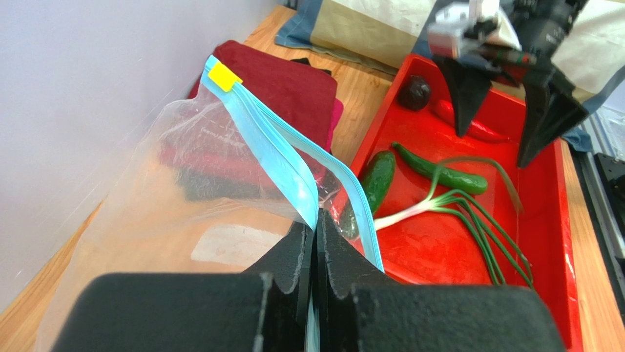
What distance is the zipper located at (273,150) from the camera at? Reply in plain English. Estimated at 12.6 cm.
How far is the spot at (568,262) from where the picture was taken? Reply in plain English. Roughly 38.4 cm from the viewpoint.
How far back from the lens is the spot at (474,99)? Reply in plain English. It's roughly 40.2 cm from the lens.
What's the z-distance of the spot at (547,101) from the camera? Reply in plain English. Depth: 29.0 cm.
